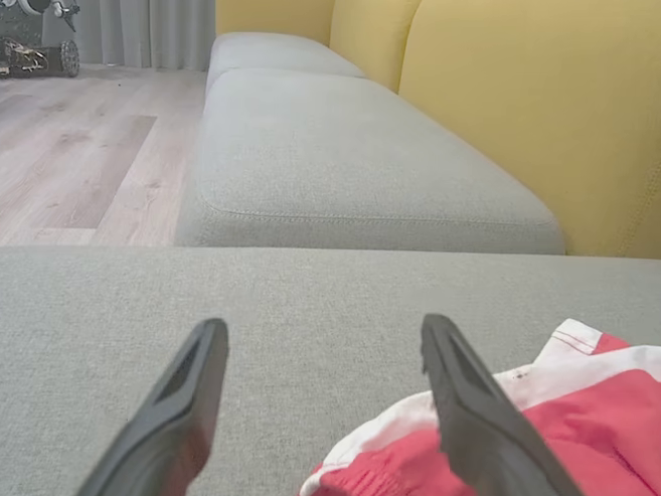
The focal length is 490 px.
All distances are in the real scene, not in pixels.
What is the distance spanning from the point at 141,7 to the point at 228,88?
265.8cm

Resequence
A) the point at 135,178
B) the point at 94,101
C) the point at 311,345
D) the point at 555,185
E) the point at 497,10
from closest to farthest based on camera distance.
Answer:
the point at 311,345 → the point at 555,185 → the point at 497,10 → the point at 135,178 → the point at 94,101

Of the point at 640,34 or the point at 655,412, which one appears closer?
the point at 655,412

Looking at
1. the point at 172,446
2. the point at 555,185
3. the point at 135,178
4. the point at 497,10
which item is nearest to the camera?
the point at 172,446

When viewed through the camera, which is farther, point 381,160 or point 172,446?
point 381,160

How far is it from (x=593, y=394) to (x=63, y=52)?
3433mm

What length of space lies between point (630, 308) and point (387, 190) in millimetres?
364

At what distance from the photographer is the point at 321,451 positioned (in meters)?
0.25

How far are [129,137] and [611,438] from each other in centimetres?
208.6

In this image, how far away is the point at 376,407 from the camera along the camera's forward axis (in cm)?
28.0

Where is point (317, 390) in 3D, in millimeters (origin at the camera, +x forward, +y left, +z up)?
(287, 8, -85)

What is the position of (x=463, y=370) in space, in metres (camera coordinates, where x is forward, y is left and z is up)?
(0.088, -0.024, -0.022)

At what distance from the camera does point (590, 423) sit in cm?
23.3

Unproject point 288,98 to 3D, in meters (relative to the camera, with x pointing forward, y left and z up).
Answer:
(1.137, 0.095, 0.337)

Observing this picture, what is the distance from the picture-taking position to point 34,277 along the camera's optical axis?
0.39 m

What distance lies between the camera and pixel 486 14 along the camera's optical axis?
3.663 feet

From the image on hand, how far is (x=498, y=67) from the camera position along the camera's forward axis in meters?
1.05

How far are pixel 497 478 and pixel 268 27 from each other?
118.74 inches

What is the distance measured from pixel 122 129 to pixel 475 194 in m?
1.80

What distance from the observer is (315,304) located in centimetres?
37.5

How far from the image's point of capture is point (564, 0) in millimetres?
875

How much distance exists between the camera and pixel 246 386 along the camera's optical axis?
11.21 inches

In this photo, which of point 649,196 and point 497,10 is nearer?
point 649,196
